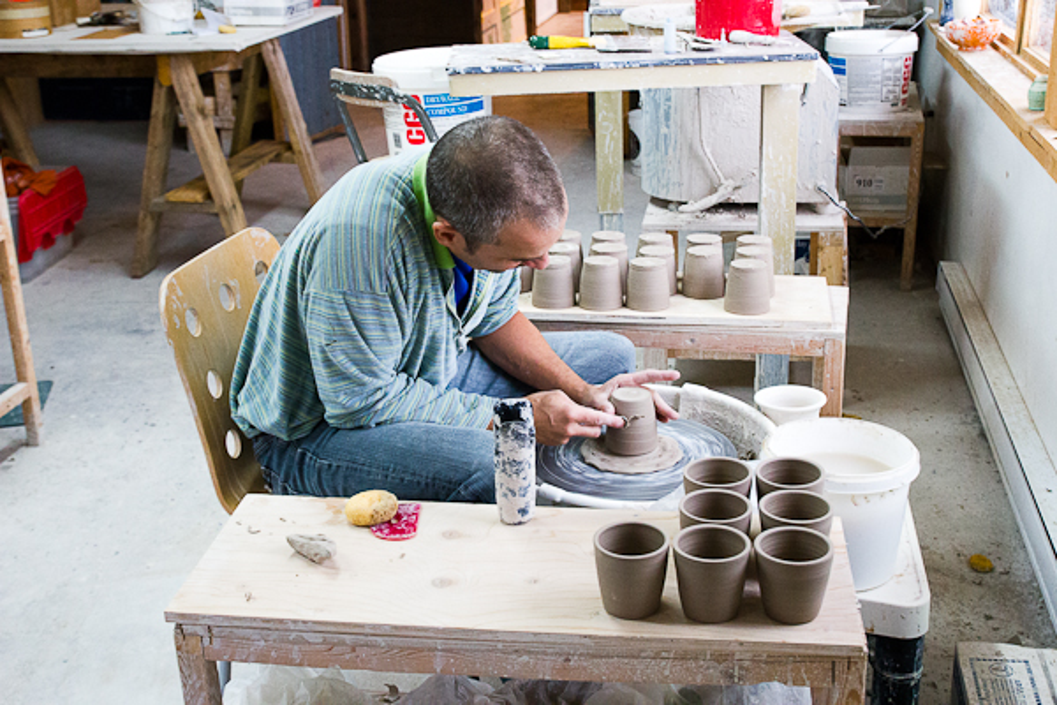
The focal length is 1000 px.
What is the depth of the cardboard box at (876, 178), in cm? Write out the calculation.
Edge pixels: (842, 179), (909, 178)
Actual span ≈ 26.9 cm
Span in pixels = √((909 - 842)² + (179 - 178)²) = 67 px
Depth = focal length · actual span / span in pixels = 1000 · 26.9 / 67 = 401.5 cm
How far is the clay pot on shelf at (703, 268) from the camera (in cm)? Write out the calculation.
Edge pixels: (703, 244), (703, 299)
Actual span ≈ 13.1 cm
Span in pixels = 299 - 244 = 55 px
Depth = focal length · actual span / span in pixels = 1000 · 13.1 / 55 = 238.2 cm
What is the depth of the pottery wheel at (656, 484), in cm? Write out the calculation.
Edge pixels: (537, 483), (734, 446)
Actual span ≈ 35.9 cm
Span in pixels = √((734 - 537)² + (483 - 446)²) = 200 px
Depth = focal length · actual span / span in pixels = 1000 · 35.9 / 200 = 179.5 cm
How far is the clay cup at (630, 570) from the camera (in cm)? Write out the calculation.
Edge pixels: (630, 521), (630, 620)
Actual span ≈ 12.0 cm
Span in pixels = 620 - 521 = 99 px
Depth = focal length · actual span / span in pixels = 1000 · 12.0 / 99 = 121.2 cm
